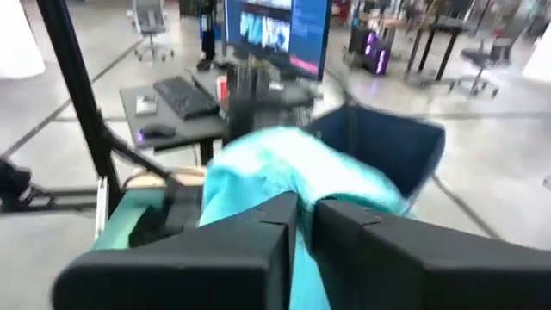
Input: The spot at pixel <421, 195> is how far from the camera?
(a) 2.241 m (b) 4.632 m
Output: (a) 2.241 m
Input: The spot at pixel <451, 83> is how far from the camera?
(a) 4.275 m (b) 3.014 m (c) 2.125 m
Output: (a) 4.275 m
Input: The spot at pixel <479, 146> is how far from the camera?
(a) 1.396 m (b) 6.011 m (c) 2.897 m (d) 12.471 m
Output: (c) 2.897 m
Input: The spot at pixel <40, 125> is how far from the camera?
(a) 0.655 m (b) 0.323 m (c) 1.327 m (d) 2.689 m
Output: (d) 2.689 m
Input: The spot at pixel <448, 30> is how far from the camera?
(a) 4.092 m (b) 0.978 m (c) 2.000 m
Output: (a) 4.092 m
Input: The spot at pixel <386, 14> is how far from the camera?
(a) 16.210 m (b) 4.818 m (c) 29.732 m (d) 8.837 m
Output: (b) 4.818 m
